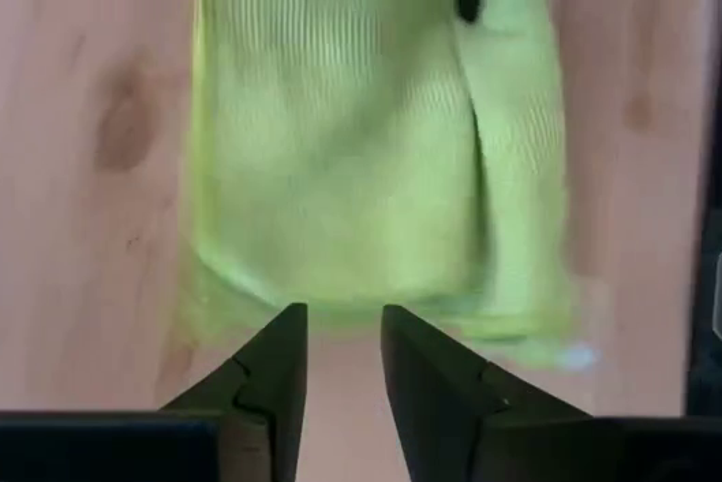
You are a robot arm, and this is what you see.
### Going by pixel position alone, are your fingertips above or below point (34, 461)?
In the image, the fingertips are above point (34, 461).

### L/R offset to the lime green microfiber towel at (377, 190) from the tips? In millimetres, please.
Probably 12 mm right.

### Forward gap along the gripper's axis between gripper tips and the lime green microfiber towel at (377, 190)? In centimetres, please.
Roughly 5.6 cm ahead of the tips.

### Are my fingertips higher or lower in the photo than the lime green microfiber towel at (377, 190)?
In the photo, the fingertips appear lower than the lime green microfiber towel at (377, 190).

